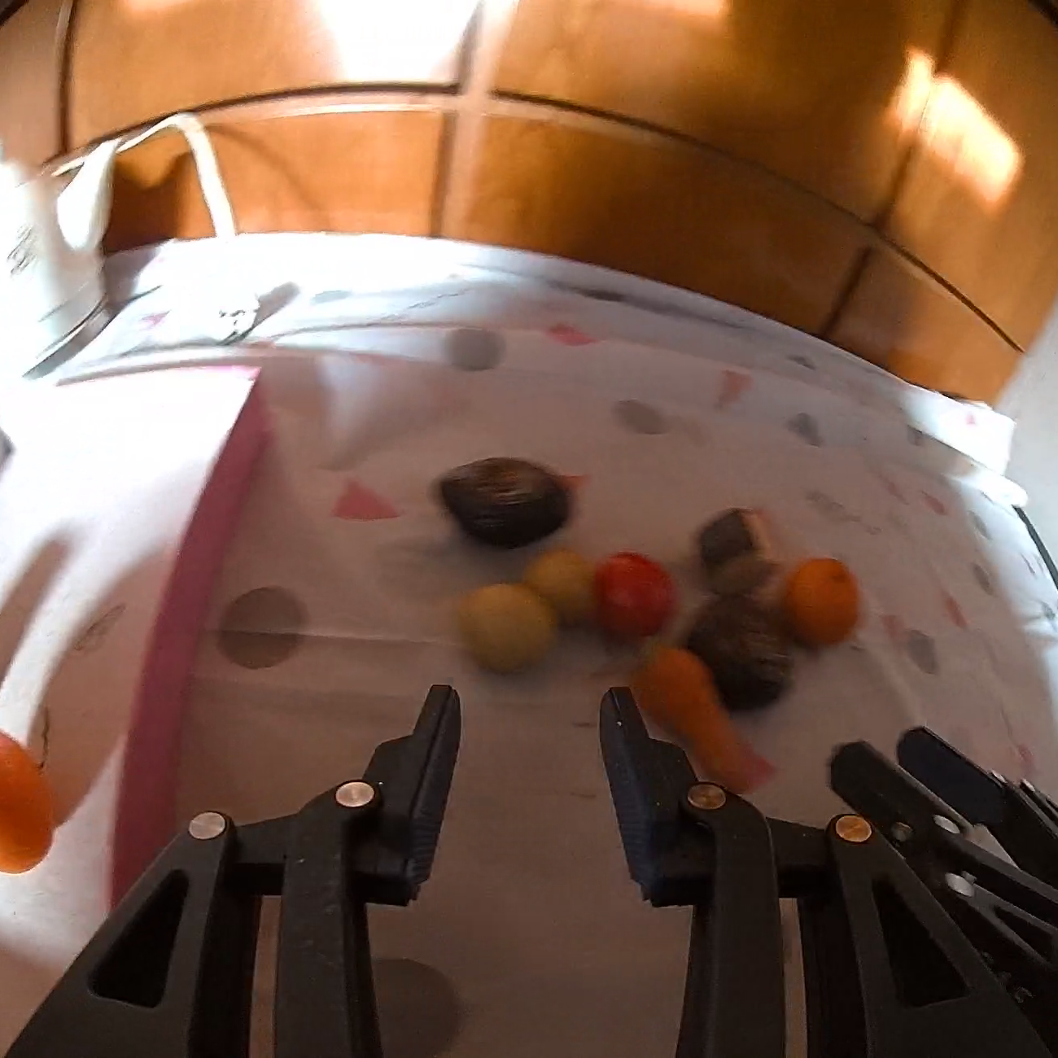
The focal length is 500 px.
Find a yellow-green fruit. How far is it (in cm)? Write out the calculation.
Location: (506, 622)
Edge pixels: (465, 642), (551, 608)
Span in pixels = sqrt((551 - 465)^2 + (642 - 608)^2) = 92 px
Actual span: about 2.8 cm
Depth = focal length * actual span / span in pixels = 500 * 2.8 / 92 = 15.2 cm
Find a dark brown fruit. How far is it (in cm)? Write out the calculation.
Location: (501, 501)
Edge pixels: (455, 518), (562, 482)
Span in pixels = sqrt((562 - 455)^2 + (518 - 482)^2) = 113 px
Actual span: about 4.0 cm
Depth = focal length * actual span / span in pixels = 500 * 4.0 / 113 = 17.7 cm
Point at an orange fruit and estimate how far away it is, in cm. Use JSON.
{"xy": [823, 596], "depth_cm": 17.5}
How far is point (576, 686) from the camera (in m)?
0.16
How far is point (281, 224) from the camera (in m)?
0.30
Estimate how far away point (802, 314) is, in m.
0.39
